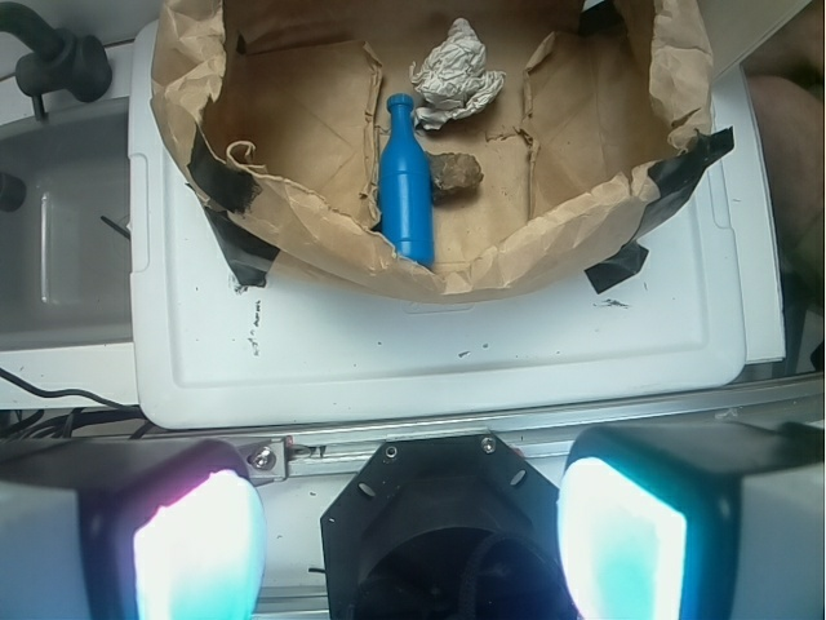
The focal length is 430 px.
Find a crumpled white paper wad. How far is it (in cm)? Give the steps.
Position in the image: (454, 74)
Edges: (415, 119), (486, 48)
Apparent size = sqrt((486 - 415)^2 + (119 - 48)^2) = 100 px
Real size ≈ 5.9 cm
Distance from the camera = focal length * real size / apparent size = 430 * 5.9 / 100 = 25.4 cm
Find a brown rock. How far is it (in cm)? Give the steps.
Position in the image: (454, 175)
Edges: (433, 178), (480, 169)
Apparent size = sqrt((480 - 433)^2 + (178 - 169)^2) = 48 px
Real size ≈ 2.9 cm
Distance from the camera = focal length * real size / apparent size = 430 * 2.9 / 48 = 26.0 cm
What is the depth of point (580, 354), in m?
0.278
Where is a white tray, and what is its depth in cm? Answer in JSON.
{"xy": [425, 349], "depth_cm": 28.0}
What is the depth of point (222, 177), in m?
0.159
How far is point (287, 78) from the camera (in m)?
0.284
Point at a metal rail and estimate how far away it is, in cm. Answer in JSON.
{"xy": [518, 420], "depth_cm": 27.5}
